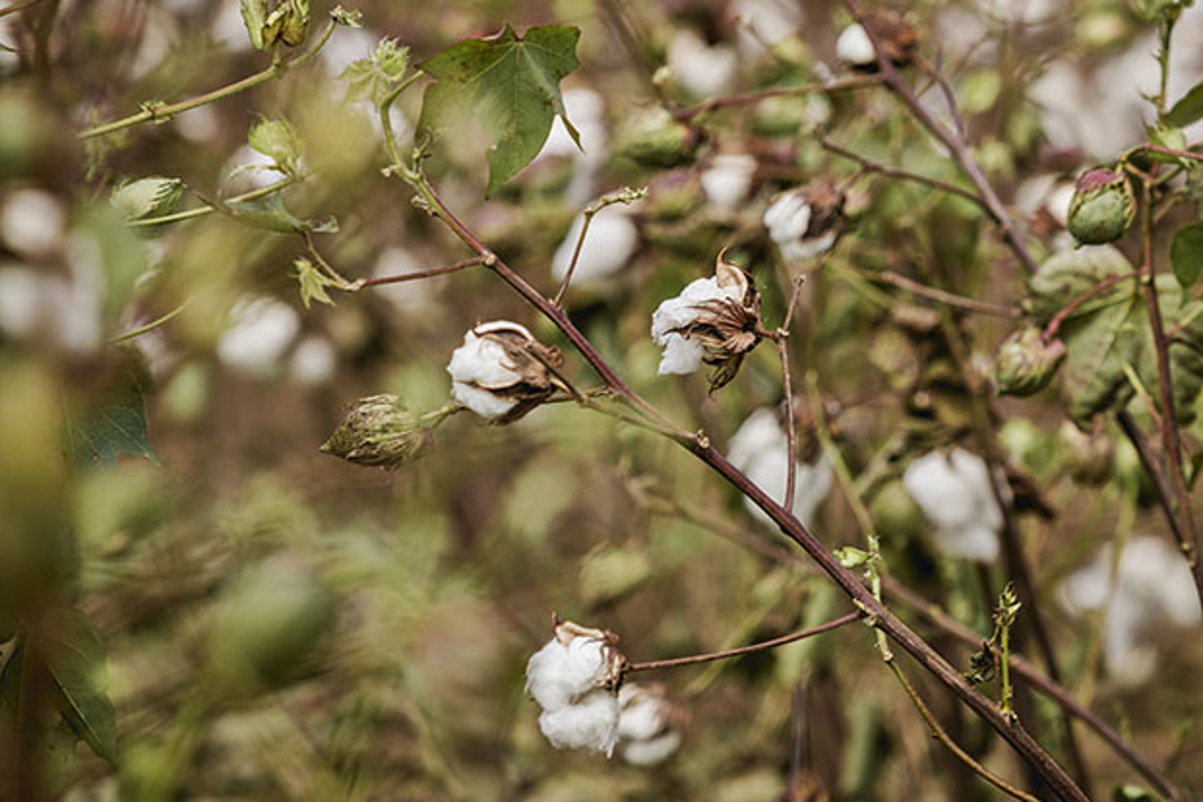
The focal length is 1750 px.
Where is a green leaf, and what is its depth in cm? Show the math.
Position in the image: (504, 92)
Endpoints: (429, 128), (578, 33)
Span in the image = sqrt((578 - 429)^2 + (128 - 33)^2) = 177 px
Physical span ≈ 7.0 cm
Distance = focal length * physical span / span in the image = 1750 * 7.0 / 177 = 69.2 cm
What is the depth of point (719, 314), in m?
0.635
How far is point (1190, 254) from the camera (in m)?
0.739
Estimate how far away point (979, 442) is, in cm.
89.4
